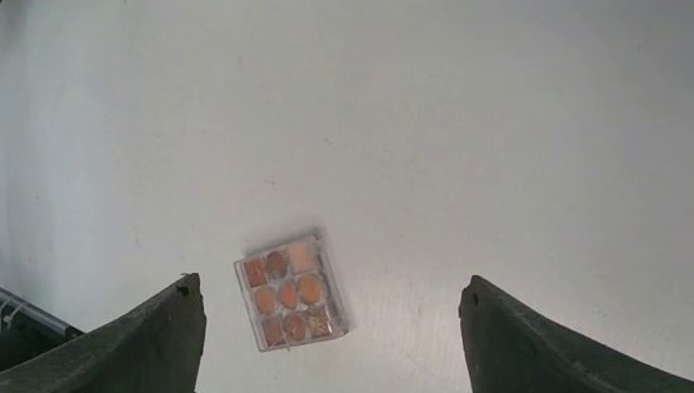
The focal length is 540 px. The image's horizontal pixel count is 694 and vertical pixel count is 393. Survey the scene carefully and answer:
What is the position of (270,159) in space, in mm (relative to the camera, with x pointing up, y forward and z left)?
(24, 354, 50)

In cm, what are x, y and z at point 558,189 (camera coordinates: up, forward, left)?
(0.3, 25.4, -9.9)

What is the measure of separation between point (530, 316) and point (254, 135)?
10.81 inches

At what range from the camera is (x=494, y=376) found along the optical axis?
0.380 feet

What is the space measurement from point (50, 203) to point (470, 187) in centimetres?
42.9

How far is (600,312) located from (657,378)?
0.18 metres

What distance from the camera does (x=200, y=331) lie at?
0.462ft

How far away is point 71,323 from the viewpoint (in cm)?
52.2

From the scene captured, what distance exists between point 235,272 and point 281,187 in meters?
0.08

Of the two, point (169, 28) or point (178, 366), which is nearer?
point (178, 366)

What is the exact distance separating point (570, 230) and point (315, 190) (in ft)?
0.49

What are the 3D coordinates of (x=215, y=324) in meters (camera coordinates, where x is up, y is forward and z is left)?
(-0.097, 0.400, 0.099)

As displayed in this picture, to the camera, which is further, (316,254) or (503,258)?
(316,254)

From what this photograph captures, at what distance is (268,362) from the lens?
37.3 centimetres

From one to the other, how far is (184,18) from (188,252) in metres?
0.17

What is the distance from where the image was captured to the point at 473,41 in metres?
0.27

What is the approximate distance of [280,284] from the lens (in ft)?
1.15

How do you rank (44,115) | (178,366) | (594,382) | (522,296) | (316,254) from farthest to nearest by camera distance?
(44,115)
(316,254)
(522,296)
(178,366)
(594,382)

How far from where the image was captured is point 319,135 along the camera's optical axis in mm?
329

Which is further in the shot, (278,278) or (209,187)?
(209,187)

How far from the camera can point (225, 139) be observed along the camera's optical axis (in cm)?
37.5

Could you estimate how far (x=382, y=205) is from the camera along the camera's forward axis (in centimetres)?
30.9

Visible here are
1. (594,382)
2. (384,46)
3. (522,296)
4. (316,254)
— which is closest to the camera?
(594,382)
